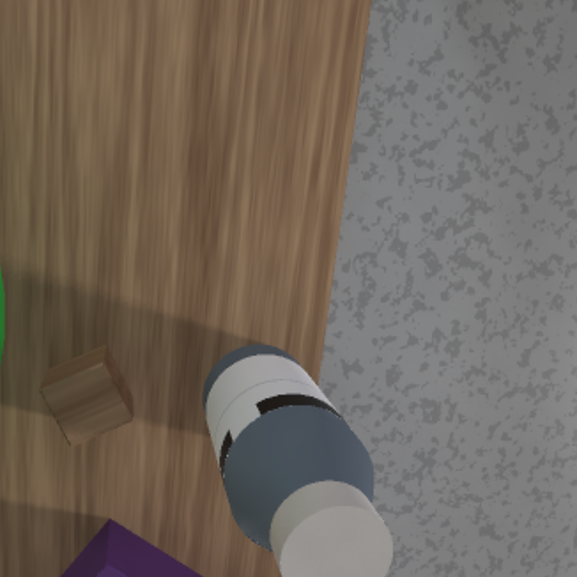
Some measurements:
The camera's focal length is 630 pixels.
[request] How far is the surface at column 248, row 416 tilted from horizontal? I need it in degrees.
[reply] 90
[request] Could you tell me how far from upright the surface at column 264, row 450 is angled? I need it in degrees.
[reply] 24
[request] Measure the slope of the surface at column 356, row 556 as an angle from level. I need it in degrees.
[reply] 0
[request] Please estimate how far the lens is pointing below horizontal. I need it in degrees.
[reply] 73
